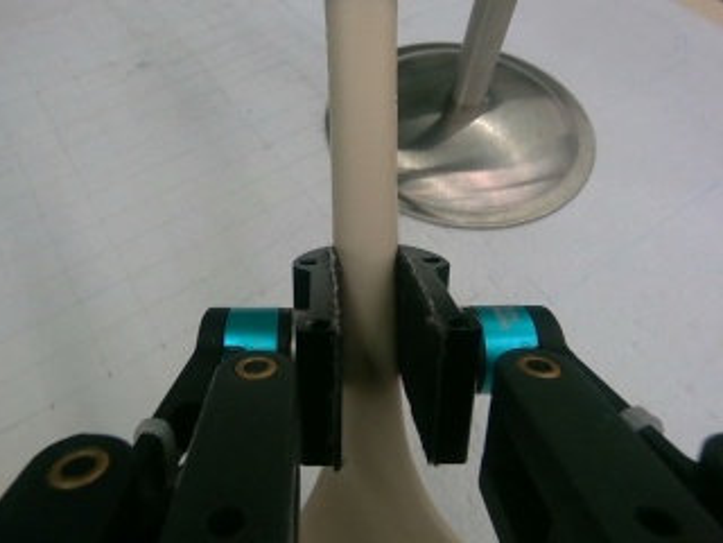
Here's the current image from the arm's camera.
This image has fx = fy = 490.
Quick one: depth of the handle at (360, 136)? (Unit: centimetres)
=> 9.4 cm
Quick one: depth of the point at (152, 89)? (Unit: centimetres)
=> 28.4 cm
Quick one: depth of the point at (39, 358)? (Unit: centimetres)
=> 19.2 cm
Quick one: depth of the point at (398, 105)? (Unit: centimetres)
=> 28.5 cm
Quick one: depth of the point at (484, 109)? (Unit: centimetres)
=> 27.5 cm
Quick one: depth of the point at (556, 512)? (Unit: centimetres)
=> 5.2 cm
